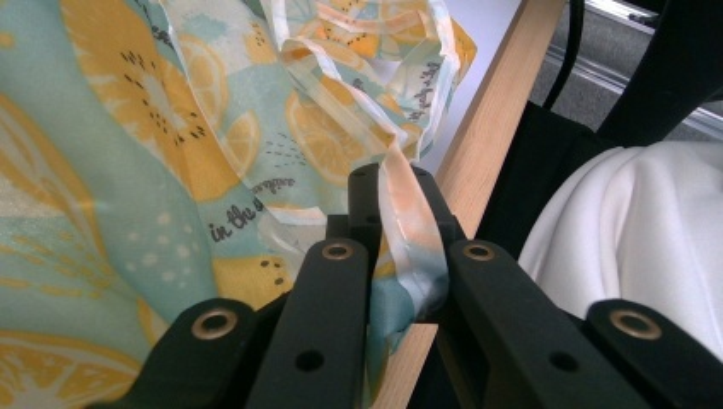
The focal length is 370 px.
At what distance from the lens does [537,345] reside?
5.4 centimetres

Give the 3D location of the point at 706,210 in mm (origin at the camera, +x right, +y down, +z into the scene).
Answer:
(222, 3, 237)

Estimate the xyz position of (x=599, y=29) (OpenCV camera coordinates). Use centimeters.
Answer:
(82.8, -61.1, 127.7)

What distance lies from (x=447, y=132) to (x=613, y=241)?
0.130 metres

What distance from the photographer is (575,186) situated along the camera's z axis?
0.970ft

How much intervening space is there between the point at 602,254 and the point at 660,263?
0.092 ft

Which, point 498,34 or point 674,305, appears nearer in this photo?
point 674,305

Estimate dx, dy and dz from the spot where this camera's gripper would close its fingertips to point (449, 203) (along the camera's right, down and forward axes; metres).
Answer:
(0.045, 0.004, 0.101)

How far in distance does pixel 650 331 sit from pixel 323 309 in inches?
2.10

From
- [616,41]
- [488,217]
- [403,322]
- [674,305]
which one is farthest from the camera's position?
[616,41]

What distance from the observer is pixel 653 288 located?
0.652ft

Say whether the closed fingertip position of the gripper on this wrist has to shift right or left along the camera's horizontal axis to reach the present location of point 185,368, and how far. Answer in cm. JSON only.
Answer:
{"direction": "left", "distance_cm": 3.0}

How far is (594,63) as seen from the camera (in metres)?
1.187

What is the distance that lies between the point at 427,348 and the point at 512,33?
241 millimetres

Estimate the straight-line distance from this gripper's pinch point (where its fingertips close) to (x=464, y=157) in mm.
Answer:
132

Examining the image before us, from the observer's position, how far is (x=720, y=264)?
0.684 ft

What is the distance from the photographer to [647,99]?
389mm

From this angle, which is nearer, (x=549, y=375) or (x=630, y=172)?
(x=549, y=375)

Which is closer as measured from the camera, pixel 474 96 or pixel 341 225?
pixel 341 225

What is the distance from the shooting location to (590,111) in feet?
3.569

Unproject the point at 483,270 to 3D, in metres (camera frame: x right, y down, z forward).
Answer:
(0.024, 0.013, 0.073)

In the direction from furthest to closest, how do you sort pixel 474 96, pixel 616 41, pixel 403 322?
1. pixel 616 41
2. pixel 474 96
3. pixel 403 322

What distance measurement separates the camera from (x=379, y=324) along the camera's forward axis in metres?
0.072

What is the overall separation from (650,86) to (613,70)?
0.996 m

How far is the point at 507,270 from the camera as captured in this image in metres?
0.073

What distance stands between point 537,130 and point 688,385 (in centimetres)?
33.3

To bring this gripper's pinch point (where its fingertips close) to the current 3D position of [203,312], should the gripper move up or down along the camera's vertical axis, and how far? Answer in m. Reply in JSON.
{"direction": "down", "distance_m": 0.023}
